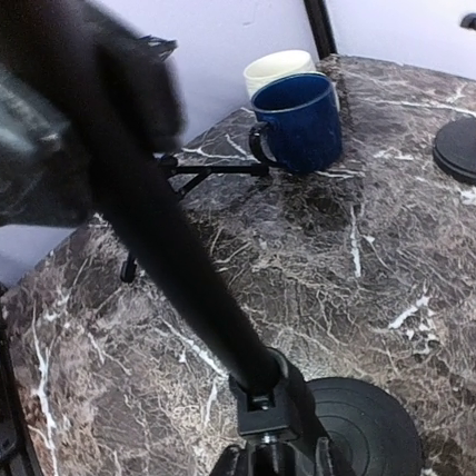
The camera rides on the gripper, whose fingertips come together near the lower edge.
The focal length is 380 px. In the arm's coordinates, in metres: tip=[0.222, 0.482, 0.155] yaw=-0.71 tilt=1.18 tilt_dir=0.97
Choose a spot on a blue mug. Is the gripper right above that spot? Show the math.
Blue mug: at (306, 119)
Going straight down, the gripper lands at: (281, 461)
Error right in the image ≈ 0.006 m
Error up in the image ≈ 0.319 m
Image right, in the arm's axes = (cos(yaw), sin(yaw)) = (cos(-0.71), sin(-0.71)) = (0.758, -0.652)
Image up, in the arm's axes = (-sin(yaw), cos(yaw)) = (0.652, 0.758)
Move = error right × image right + error up × image up = 0.006 × (0.758, -0.652) + 0.319 × (0.652, 0.758) = (0.213, 0.238) m
New position = tip + move = (0.222, 0.482) + (0.213, 0.238) = (0.435, 0.720) m
Distance to move = √(0.213² + 0.238²) = 0.319 m
Lined up (within 0.02 m)? 0.319 ≥ 0.02, so no
